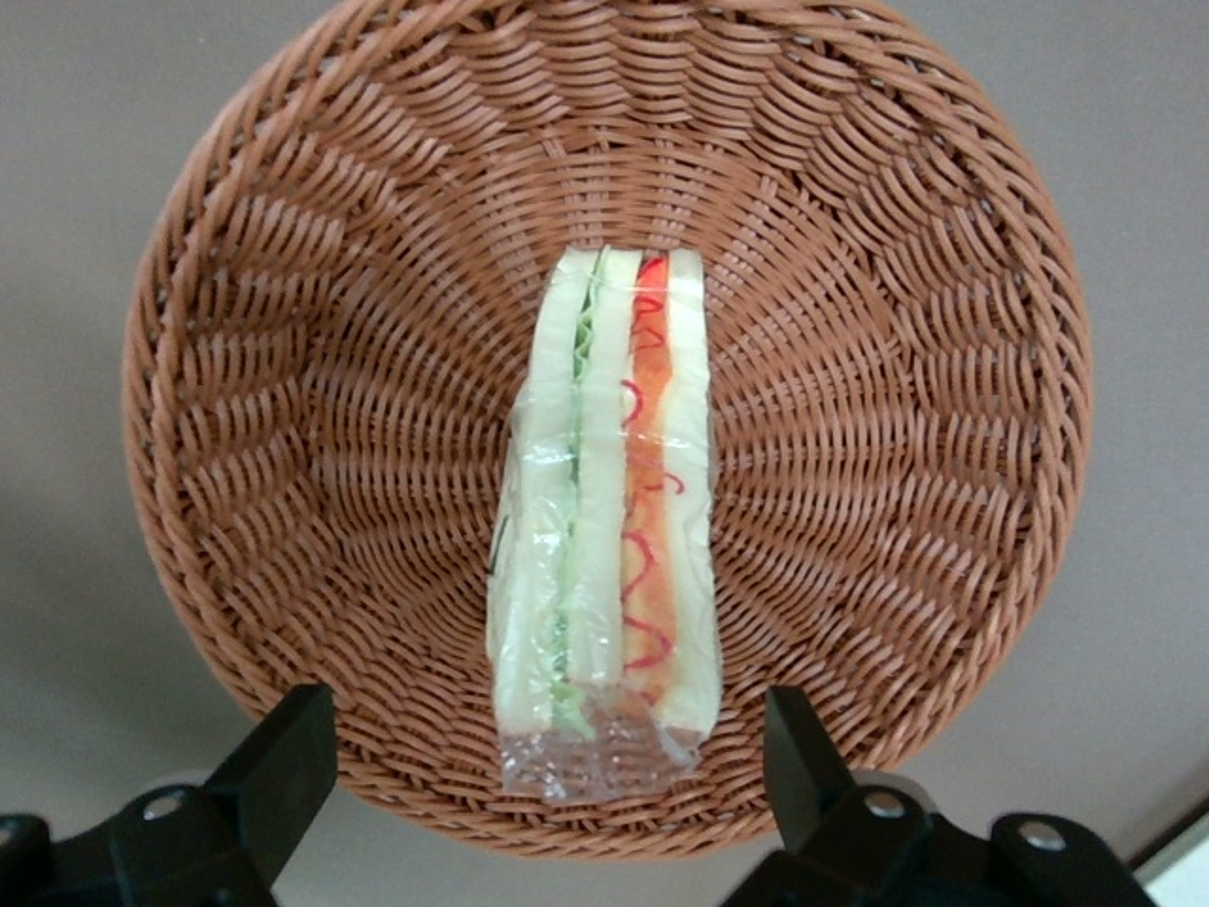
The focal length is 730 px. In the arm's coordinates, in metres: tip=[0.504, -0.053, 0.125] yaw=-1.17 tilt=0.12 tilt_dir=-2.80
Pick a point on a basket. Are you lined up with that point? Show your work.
Basket: pixel (367, 222)
Going straight down, the gripper lands at: (556, 687)
Gap right in the picture ≈ -0.067 m
Gap up in the picture ≈ 0.106 m
Picture right, in the arm's axes = (cos(yaw), sin(yaw)) = (cos(-1.17), sin(-1.17)) = (0.390, -0.921)
Picture up, in the arm's axes = (-sin(yaw), cos(yaw)) = (0.921, 0.390)
Move = gap right × picture right + gap up × picture up = -0.067 × (0.390, -0.921) + 0.106 × (0.921, 0.390) = (0.071, 0.103) m
New position = tip + move = (0.504, -0.053) + (0.071, 0.103) = (0.575, 0.050) m
Distance to move = √(0.071² + 0.103²) = 0.125 m
Lined up (within 0.02 m)? 0.125 ≥ 0.02, so no
